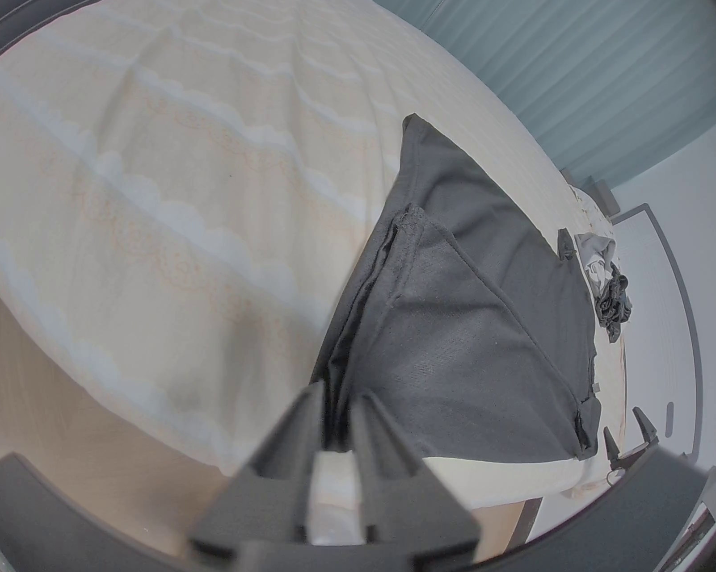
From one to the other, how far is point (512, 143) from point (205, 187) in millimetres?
722

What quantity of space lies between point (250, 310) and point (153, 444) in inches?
2.91

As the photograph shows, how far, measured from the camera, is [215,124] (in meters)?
0.107

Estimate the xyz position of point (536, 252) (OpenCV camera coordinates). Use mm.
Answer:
(255, -43, 286)

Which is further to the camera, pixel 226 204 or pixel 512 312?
pixel 512 312

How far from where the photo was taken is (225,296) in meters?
0.092

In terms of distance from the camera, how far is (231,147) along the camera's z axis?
0.109 meters

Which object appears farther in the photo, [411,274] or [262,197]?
[411,274]

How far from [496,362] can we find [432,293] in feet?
0.310

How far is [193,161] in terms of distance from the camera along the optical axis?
0.096 metres

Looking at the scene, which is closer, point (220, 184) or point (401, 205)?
point (220, 184)

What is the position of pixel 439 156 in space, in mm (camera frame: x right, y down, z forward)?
(83, -126, 205)

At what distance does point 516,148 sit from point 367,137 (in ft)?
1.933

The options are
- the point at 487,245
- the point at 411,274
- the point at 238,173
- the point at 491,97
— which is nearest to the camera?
the point at 238,173

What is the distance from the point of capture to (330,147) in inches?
5.87

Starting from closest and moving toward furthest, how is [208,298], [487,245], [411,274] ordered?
[208,298]
[411,274]
[487,245]

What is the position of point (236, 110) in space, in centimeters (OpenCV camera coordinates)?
(-7.9, -11.8, 11.7)

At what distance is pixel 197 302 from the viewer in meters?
0.085

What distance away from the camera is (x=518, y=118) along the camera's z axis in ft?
3.641

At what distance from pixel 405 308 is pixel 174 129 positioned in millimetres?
175

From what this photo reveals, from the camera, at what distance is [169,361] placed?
7.4 centimetres

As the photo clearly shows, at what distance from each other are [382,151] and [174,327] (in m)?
0.190

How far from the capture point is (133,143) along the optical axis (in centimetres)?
7.8
